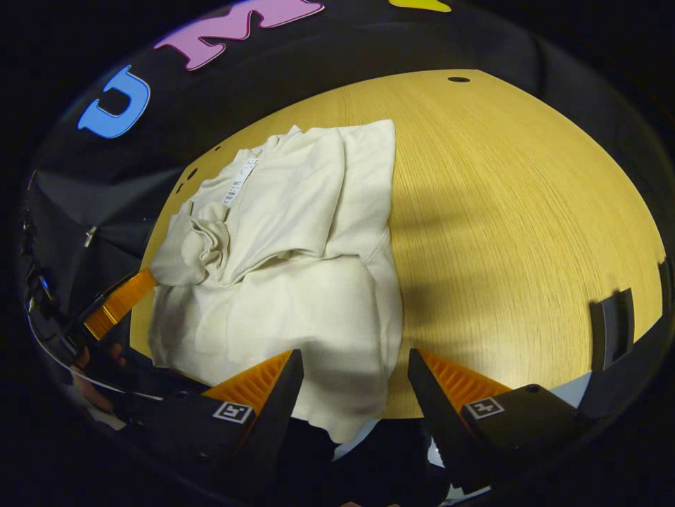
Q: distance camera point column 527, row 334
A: About 12cm.
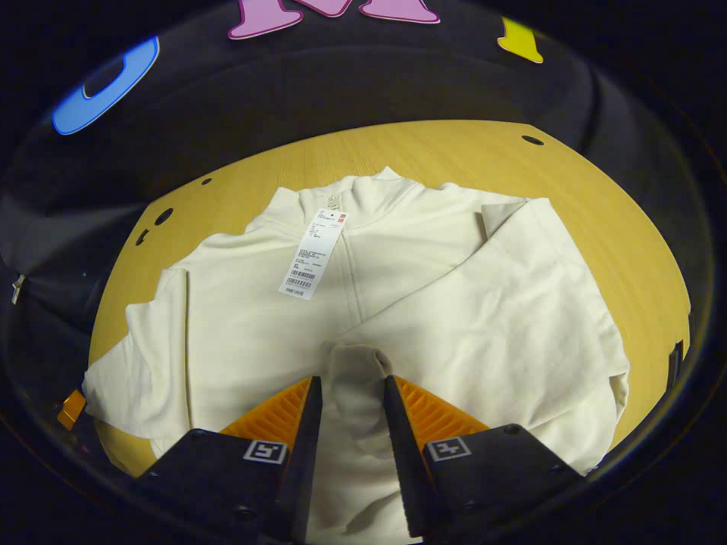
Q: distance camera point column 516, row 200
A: About 25cm.
